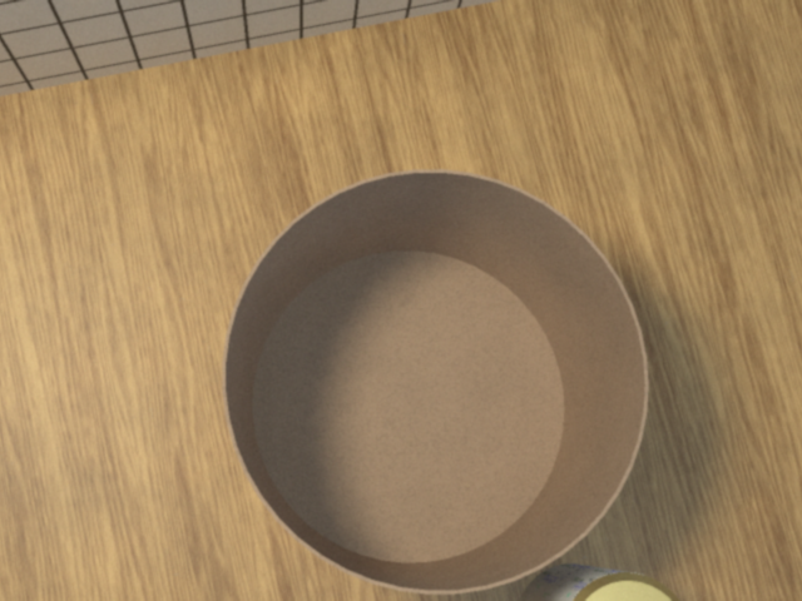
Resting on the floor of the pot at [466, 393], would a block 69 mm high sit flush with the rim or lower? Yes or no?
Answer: yes
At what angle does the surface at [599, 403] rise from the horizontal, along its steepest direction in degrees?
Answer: ~87 degrees
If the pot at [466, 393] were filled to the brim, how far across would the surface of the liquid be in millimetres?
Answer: ~205 mm
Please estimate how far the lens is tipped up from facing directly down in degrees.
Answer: ~12 degrees
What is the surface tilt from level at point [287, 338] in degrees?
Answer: ~0 degrees
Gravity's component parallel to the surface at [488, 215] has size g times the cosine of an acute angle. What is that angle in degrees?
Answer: ~2 degrees
